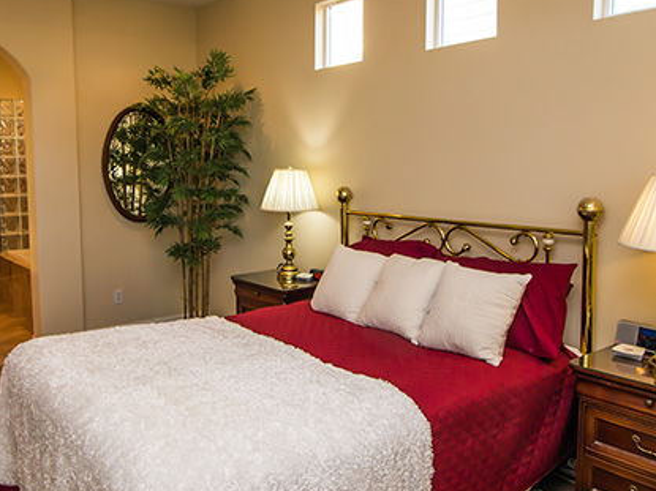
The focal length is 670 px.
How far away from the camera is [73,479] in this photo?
2056 millimetres

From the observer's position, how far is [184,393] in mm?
2270

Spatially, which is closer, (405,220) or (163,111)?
(405,220)

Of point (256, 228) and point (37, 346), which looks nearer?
point (37, 346)

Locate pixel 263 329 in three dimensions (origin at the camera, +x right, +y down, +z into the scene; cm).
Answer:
(-31, 41, 324)

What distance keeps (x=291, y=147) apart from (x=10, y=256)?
3.41 metres

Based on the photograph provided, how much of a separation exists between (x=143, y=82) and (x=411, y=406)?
13.6ft

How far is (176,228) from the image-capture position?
18.2ft

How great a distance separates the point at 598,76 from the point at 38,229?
3940 millimetres

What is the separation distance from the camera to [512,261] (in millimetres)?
3174

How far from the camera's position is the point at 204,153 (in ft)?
16.7

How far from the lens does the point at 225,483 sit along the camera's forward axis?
5.63ft

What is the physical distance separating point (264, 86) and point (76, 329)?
2.34 metres

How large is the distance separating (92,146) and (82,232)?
0.67 m

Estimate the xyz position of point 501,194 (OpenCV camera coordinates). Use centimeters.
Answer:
(87, -25, 330)

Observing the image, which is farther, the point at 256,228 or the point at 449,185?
the point at 256,228

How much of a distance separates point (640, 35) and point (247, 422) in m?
2.19

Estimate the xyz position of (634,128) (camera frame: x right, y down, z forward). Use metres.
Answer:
(1.29, -0.49, 2.76)

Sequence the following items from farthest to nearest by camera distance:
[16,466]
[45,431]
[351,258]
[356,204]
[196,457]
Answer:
[356,204]
[351,258]
[16,466]
[45,431]
[196,457]

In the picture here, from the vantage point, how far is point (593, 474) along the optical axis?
8.25 ft

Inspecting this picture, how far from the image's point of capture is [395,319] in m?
3.05

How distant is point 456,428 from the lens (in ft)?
7.33

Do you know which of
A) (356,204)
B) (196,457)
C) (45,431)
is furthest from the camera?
(356,204)
